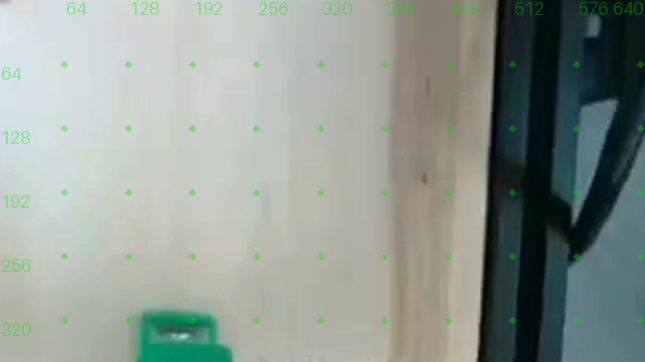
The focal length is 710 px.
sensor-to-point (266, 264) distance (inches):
5.9
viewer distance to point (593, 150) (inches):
6.6
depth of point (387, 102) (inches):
6.1
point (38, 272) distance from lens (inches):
5.4
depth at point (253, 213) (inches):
5.8
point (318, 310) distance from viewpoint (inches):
6.0
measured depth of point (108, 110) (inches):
5.4
